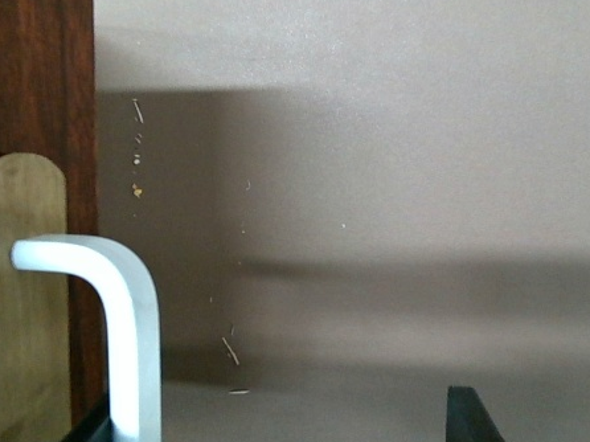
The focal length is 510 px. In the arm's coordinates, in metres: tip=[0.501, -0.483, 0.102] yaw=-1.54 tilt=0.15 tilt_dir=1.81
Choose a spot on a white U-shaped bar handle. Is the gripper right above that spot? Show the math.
White U-shaped bar handle: at (115, 270)
Spot straight below the gripper: (341, 295)
Offset right in the picture ≈ -0.032 m
Offset up in the picture ≈ 0.052 m
Picture right, in the arm's axes = (cos(yaw), sin(yaw)) = (cos(-1.54), sin(-1.54)) = (0.031, -1.000)
Picture up, in the arm's axes = (-sin(yaw), cos(yaw)) = (1.000, 0.031)
Move = offset right × picture right + offset up × picture up = -0.032 × (0.031, -1.000) + 0.052 × (1.000, 0.031) = (0.051, 0.034) m
New position = tip + move = (0.501, -0.483) + (0.051, 0.034) = (0.552, -0.449) m
Distance to move = √(0.051² + 0.034²) = 0.061 m
Lined up (within 0.02 m)? 0.061 ≥ 0.02, so no
